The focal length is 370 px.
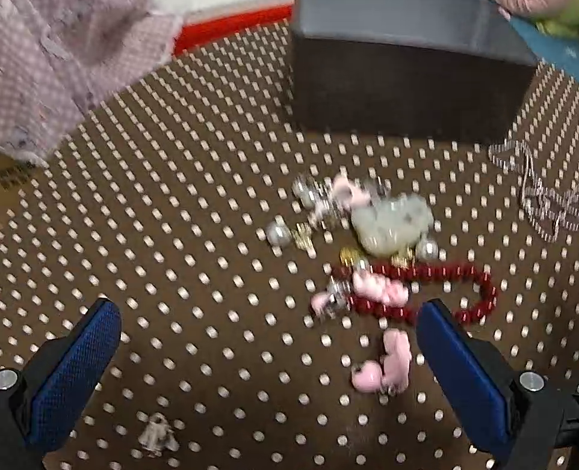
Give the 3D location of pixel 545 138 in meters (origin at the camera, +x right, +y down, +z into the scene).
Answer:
(0.193, -0.066, 0.221)

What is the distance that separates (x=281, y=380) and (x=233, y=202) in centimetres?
9.5

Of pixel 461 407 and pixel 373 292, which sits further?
pixel 373 292

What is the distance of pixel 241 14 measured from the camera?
102.0 centimetres

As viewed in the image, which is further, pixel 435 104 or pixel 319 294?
pixel 435 104

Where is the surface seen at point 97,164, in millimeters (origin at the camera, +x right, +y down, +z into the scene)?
(-123, -43, 211)

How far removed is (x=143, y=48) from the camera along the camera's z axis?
0.95 meters

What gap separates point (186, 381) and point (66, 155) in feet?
0.57

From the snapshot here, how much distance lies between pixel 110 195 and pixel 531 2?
1.32 meters

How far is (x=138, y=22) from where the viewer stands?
92.9 centimetres

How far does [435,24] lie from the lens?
0.567 ft

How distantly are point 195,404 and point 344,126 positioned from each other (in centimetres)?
17.2

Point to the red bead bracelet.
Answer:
(419,287)

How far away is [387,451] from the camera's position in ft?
0.42

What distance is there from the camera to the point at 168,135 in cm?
22.3

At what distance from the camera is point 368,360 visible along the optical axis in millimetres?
150

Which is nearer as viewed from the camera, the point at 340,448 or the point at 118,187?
the point at 340,448

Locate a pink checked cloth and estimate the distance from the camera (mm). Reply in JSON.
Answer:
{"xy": [10, 23], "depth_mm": 423}

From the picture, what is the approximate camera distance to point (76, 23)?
2.054 ft
